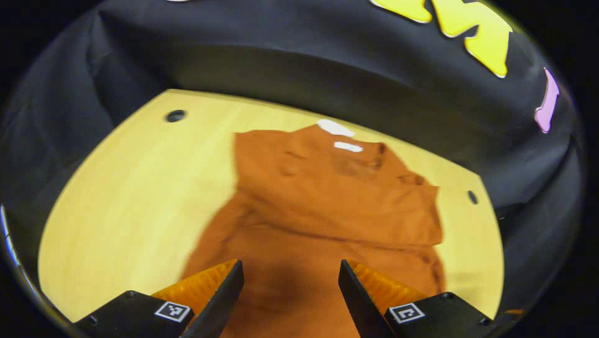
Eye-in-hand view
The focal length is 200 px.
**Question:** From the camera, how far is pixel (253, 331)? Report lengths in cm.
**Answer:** 12.7 cm

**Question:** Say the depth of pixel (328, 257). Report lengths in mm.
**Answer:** 201 mm

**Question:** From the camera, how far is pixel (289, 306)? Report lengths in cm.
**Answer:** 15.5 cm

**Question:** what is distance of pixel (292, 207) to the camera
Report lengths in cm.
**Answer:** 22.9 cm

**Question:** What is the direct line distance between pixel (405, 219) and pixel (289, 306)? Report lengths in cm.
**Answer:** 20.5 cm

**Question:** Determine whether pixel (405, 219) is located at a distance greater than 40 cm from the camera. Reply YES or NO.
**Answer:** NO

